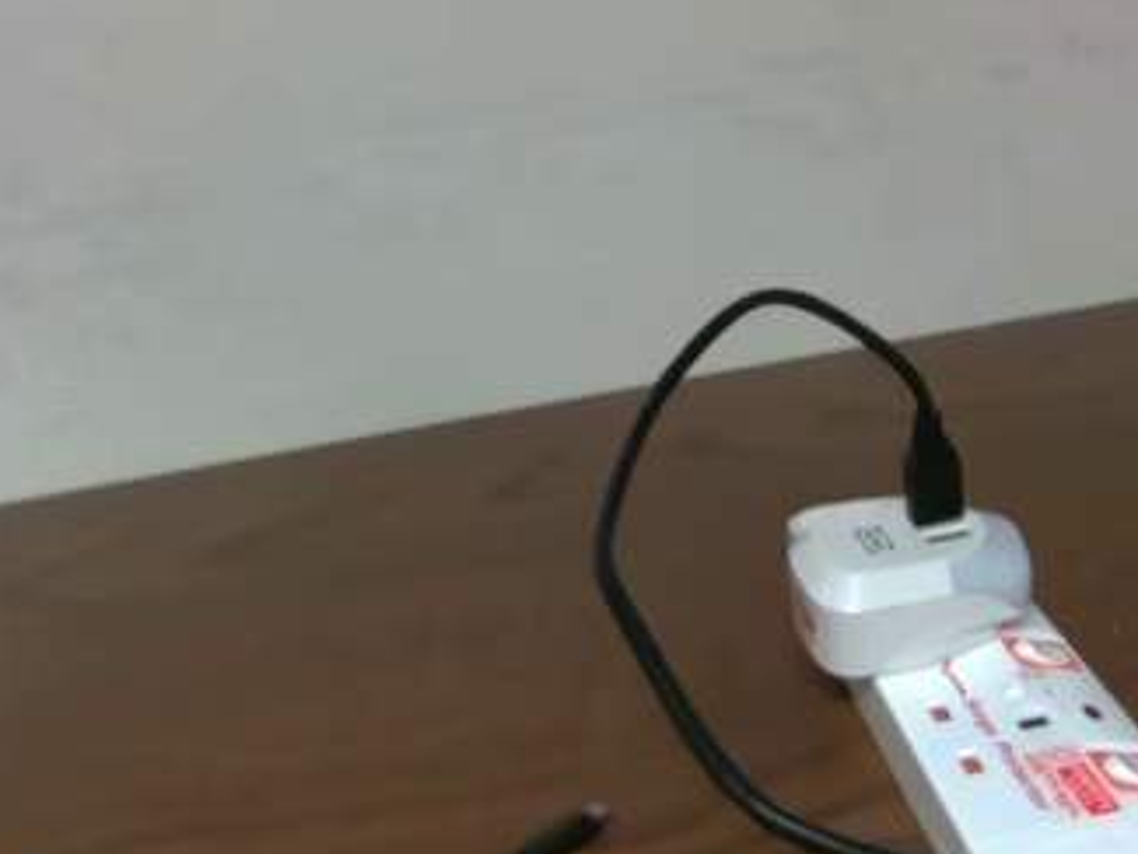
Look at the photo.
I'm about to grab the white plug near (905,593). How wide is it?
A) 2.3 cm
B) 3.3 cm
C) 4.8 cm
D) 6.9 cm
D

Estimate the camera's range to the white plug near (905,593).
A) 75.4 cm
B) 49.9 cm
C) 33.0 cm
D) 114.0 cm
C

